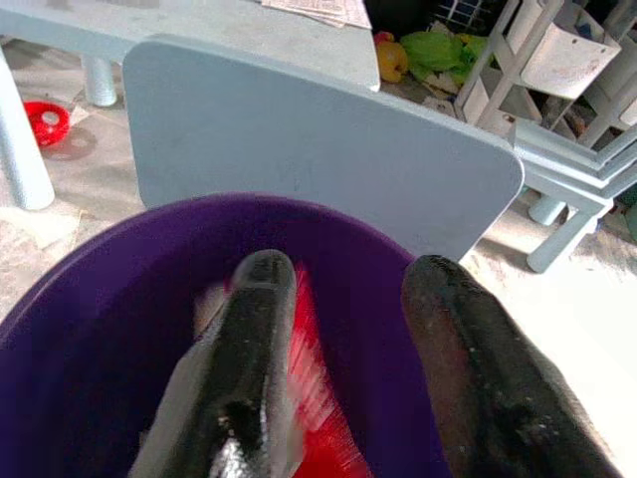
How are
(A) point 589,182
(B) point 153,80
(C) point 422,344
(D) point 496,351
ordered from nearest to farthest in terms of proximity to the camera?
(D) point 496,351 → (C) point 422,344 → (B) point 153,80 → (A) point 589,182

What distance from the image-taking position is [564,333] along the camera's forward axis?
42.38 inches

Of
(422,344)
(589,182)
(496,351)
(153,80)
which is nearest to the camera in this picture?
(496,351)

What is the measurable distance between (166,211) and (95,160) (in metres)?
0.96

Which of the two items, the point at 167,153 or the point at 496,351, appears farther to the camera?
the point at 167,153

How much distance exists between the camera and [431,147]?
1.214 feet

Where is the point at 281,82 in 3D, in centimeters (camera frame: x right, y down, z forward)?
(-3.4, -13.3, 34.5)

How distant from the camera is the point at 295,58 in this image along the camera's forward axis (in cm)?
75.0

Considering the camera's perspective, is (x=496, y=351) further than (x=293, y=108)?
No

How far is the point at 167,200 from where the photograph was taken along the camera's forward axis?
43.9 cm

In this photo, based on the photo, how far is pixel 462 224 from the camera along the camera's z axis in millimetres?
415

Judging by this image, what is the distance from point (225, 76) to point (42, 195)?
0.78 m

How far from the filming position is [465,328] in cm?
7.0

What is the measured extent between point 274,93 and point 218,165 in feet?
0.32

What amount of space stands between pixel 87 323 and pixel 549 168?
1.12 meters

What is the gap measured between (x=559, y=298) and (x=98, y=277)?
1232 mm

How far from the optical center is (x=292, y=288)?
3.38 inches

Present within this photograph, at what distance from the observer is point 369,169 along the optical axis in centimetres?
38.9

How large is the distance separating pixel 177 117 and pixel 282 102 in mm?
100

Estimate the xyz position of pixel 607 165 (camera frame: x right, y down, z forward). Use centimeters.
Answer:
(78.4, -19.7, 109.8)

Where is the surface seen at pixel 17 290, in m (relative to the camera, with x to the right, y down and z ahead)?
(-0.621, 0.107, 0.824)

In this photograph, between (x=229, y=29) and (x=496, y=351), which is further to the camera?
(x=229, y=29)

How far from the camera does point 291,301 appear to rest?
80 millimetres
